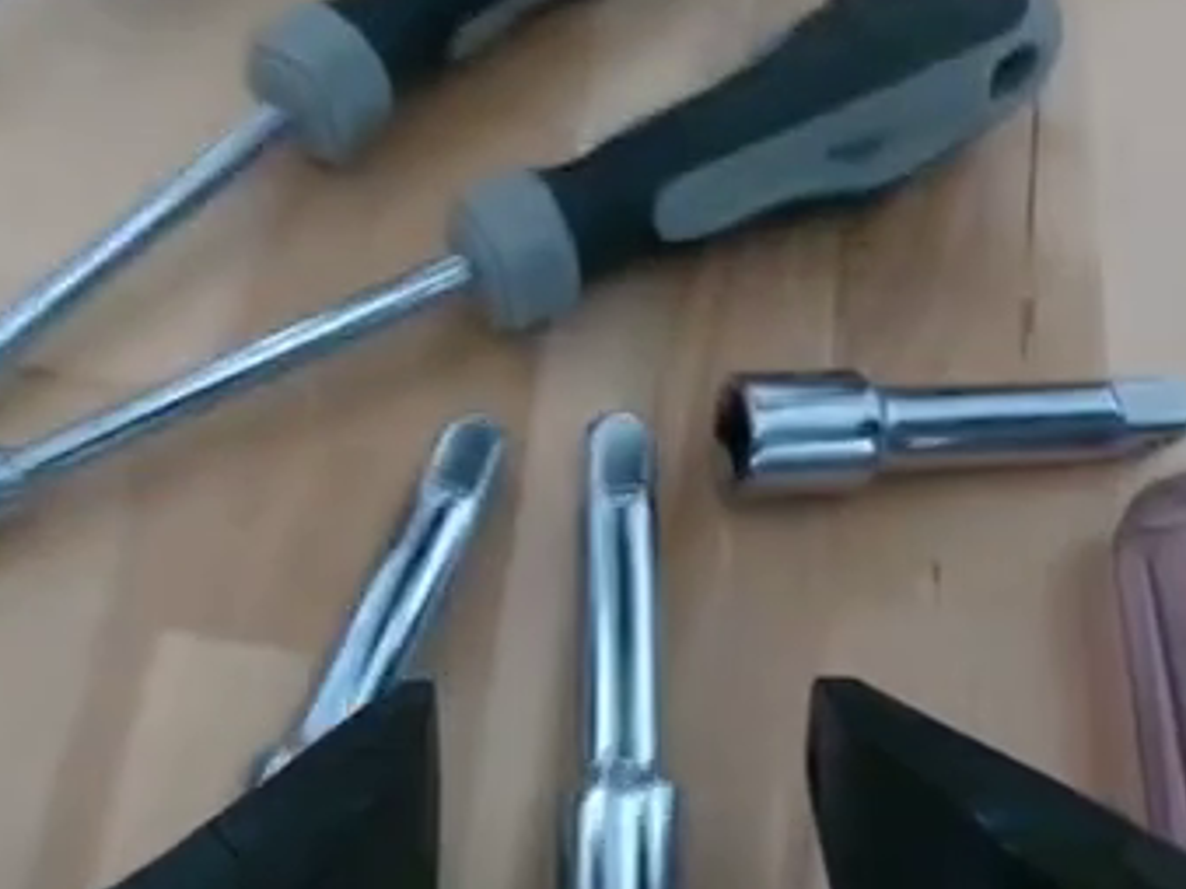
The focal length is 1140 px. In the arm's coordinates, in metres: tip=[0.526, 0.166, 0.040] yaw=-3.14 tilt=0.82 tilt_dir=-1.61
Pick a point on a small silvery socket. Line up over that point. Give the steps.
Small silvery socket: at (620, 831)
Spot straight below the gripper: (601, 781)
Offset right in the picture ≈ 0.002 m
Offset up in the picture ≈ -0.005 m
Picture right, in the arm's axes = (cos(yaw), sin(yaw)) = (cos(-3.14), sin(-3.14)) = (-1.000, -0.002)
Picture up, in the arm's axes = (-sin(yaw), cos(yaw)) = (0.002, -1.000)
Move = offset right · picture right + offset up · picture up = 0.002 · (-1.000, -0.002) + (-0.005) · (0.002, -1.000) = (-0.002, 0.005) m
New position = tip + move = (0.526, 0.166) + (-0.002, 0.005) = (0.524, 0.171) m
Distance to move = √((-0.002)² + 0.005²) = 0.005 m
Lined up before moving (within 0.02 m)? 0.005 < 0.02, so yes
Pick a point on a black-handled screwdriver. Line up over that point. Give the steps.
Black-handled screwdriver: at (900, 71)
Spot straight below the gripper: (601, 781)
Offset right in the picture ≈ 0.044 m
Offset up in the picture ≈ 0.100 m
Picture right, in the arm's axes = (cos(yaw), sin(yaw)) = (cos(-3.14), sin(-3.14)) = (-1.000, -0.002)
Picture up, in the arm's axes = (-sin(yaw), cos(yaw)) = (0.002, -1.000)
Move = offset right · picture right + offset up · picture up = 0.044 · (-1.000, -0.002) + 0.100 · (0.002, -1.000) = (-0.044, -0.100) m
New position = tip + move = (0.526, 0.166) + (-0.044, -0.100) = (0.482, 0.066) m
Distance to move = √((-0.044)² + (-0.100)²) = 0.109 m
Lined up before moving (within 0.02 m)? 0.109 ≥ 0.02, so no
